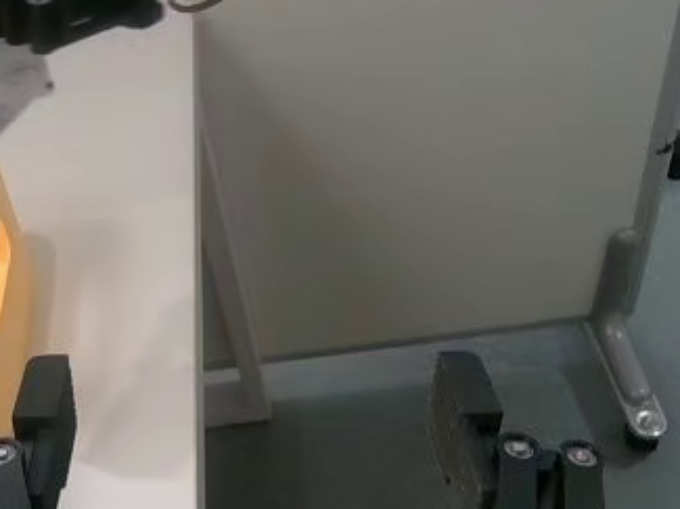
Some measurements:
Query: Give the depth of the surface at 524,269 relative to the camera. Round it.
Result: It's about 120 centimeters away.
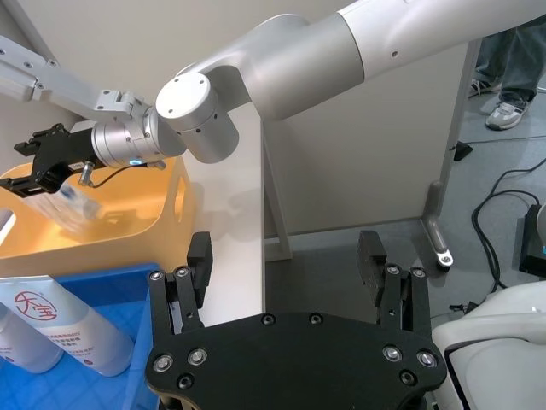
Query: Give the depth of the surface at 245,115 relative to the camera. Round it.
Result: It's about 78 centimeters away.
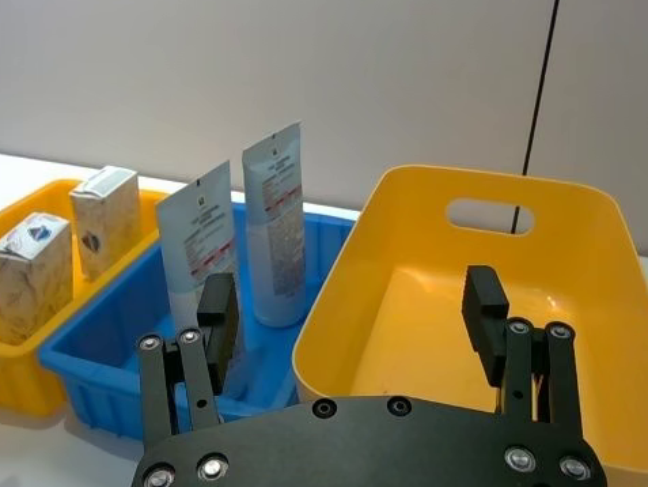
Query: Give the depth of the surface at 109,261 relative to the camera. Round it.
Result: It's about 52 centimeters away.
